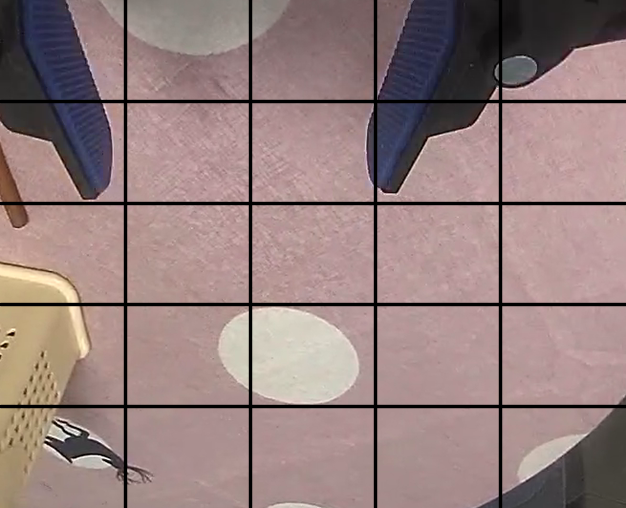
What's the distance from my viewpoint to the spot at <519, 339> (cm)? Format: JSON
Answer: {"answer_cm": 24.5}
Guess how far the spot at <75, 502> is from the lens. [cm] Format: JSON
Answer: {"answer_cm": 45.3}
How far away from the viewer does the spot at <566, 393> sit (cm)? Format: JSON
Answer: {"answer_cm": 26.4}
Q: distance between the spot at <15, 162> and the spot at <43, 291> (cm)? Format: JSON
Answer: {"answer_cm": 6.8}
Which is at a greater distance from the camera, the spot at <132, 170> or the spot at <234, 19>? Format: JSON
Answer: {"answer": "spot at <132, 170>"}
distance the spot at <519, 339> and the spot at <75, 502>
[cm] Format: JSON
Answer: {"answer_cm": 40.7}
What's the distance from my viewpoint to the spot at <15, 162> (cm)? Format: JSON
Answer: {"answer_cm": 21.7}
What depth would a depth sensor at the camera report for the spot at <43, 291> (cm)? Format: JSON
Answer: {"answer_cm": 25.5}
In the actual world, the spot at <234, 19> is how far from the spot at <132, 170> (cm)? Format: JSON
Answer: {"answer_cm": 7.5}
